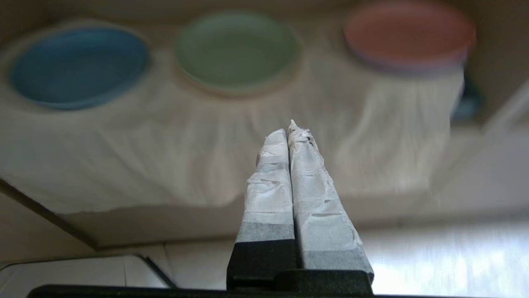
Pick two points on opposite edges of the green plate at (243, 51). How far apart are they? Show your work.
Actual size ≈ 18.8 cm
Opposite edges: (176, 51), (296, 51)
Size in pixels = 296 − 176 = 120 px
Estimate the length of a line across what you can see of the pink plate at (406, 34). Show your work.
Actual size ≈ 19.8 cm
Opposite edges: (344, 34), (475, 34)
Size in pixels = 475 − 344 = 131 px
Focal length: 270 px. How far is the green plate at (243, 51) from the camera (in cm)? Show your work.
Depth = focal length × actual size ÷ size in pixels = 270 × 18.8 ÷ 120 = 42.3 cm
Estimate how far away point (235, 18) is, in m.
0.483
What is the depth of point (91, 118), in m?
0.374
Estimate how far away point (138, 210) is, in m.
0.536
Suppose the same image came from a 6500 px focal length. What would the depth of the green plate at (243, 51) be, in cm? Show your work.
Depth = focal length × actual size ÷ size in pixels = 6500 × 18.8 ÷ 120 = 1018.3 cm
